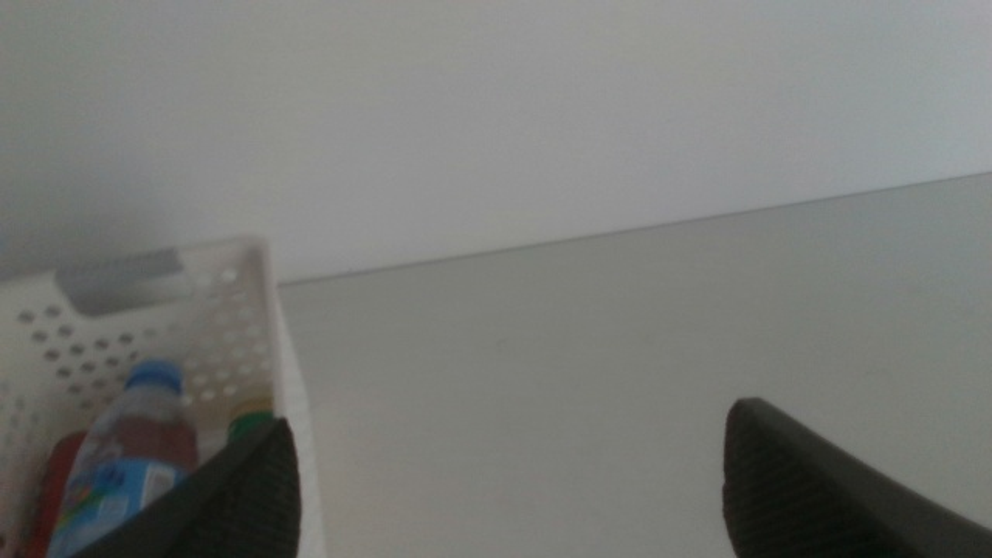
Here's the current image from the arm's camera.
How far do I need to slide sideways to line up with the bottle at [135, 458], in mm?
left 201 millimeters
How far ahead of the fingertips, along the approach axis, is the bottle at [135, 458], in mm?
226 millimeters
